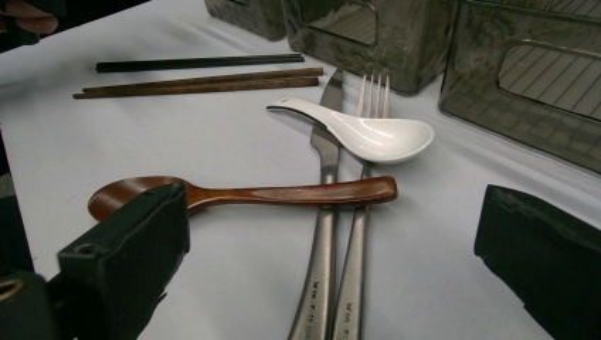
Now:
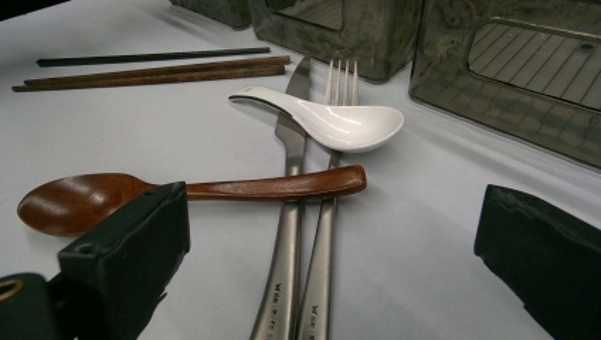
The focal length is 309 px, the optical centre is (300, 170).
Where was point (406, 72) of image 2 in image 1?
[435, 85]
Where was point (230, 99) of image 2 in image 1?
[267, 109]
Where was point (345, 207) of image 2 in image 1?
[377, 215]
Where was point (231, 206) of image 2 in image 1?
[271, 209]
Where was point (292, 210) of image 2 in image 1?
[327, 216]
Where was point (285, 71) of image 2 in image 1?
[319, 82]
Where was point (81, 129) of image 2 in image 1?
[133, 135]
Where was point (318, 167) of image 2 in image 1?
[351, 176]
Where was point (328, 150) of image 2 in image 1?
[360, 161]
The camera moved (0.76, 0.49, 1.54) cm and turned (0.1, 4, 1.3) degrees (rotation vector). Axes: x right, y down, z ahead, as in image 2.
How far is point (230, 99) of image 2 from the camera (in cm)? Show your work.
In image 1: (267, 109)
Lens distortion: small
Corrected for the turn = (267, 109) rotated by (-0.1, -4, -1.3) degrees = (244, 110)
Disparity in x = 244 − 230 = 14 px
Pixels from centre = 244 − 300 = -56 px
Depth = (focal length × move right − pixels from centre × move ahead) ÷ disparity = (309 × 0.76 − (-56) × 1.54) ÷ 14 = (234.84 − (-86.24)) ÷ 14 = 321.08 ÷ 14 = 22.9 cm
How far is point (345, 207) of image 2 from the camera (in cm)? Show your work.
In image 1: (377, 215)
Lens distortion: small
Corrected for the turn = (377, 215) rotated by (-0.1, -4, -1.3) degrees = (355, 213)
Disparity in x = 355 − 345 = 10 px
Pixels from centre = 355 − 300 = 55 px
Depth = (focal length × move right − pixels from centre × move ahead) ÷ disparity = (309 × 0.76 − 55 × 1.54) ÷ 10 = (234.84 − 84.7) ÷ 10 = 150.14 ÷ 10 = 15.0 cm
